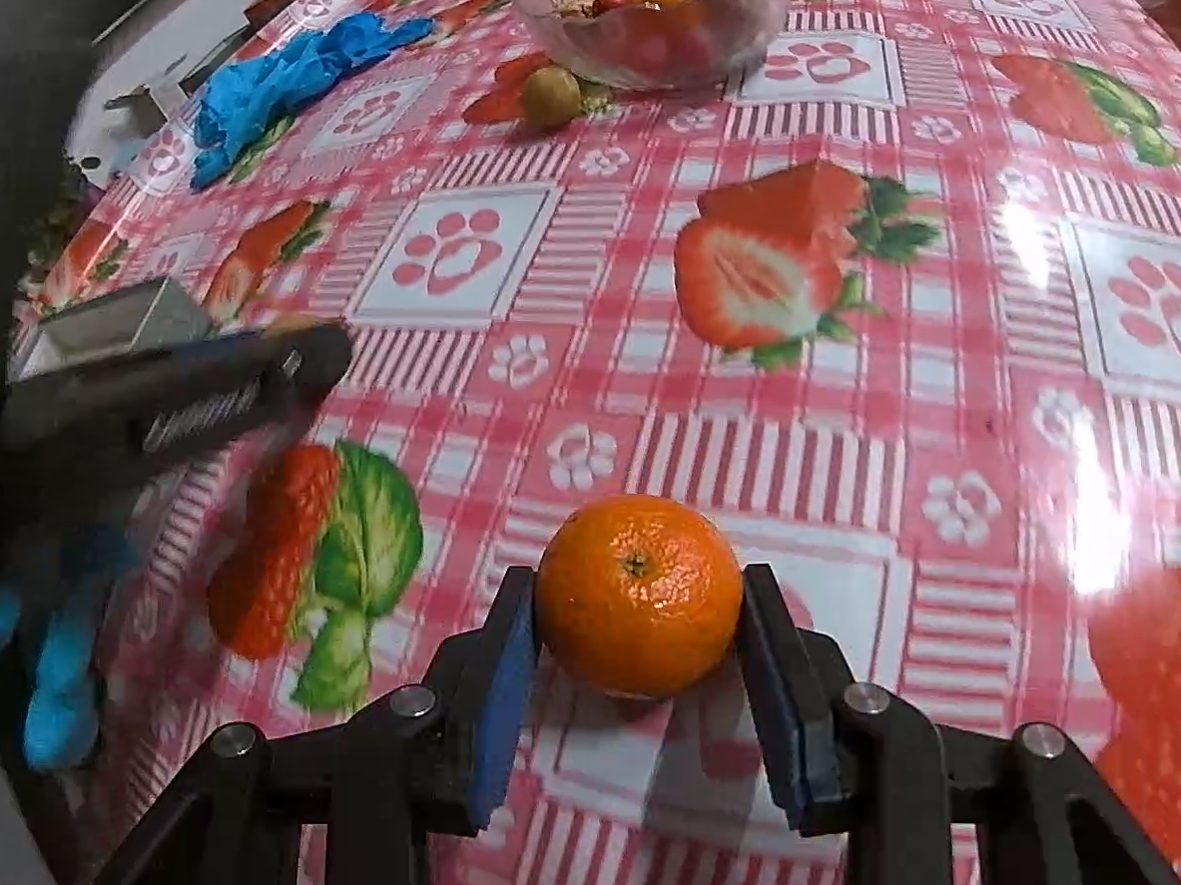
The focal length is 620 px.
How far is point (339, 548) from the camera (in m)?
0.16
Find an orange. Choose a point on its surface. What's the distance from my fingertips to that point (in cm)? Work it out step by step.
Where the fingertips would meet: pixel (640, 599), depth ≈ 12.9 cm
Orange: pixel (637, 588), depth ≈ 9.8 cm
Ahead = object depth - fingertip depth = 9.8 - 12.9 = -3.1 cm
Right of the fingertips ≈ -0.1 cm
Down from the fingertips ≈ -1.1 cm
Straight-line distance = sqrt(ahead^2 + right^2 + down^2) = sqrt((-3.1)^2 + (-0.1)^2 + (-1.1)^2) = 3.3 cm
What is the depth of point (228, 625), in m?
0.16
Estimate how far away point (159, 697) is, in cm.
15.3
